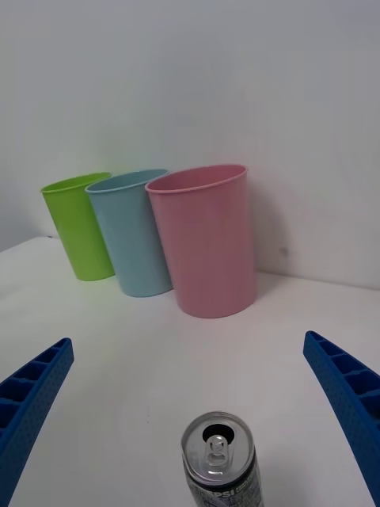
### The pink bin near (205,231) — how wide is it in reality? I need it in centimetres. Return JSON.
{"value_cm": 14.1}

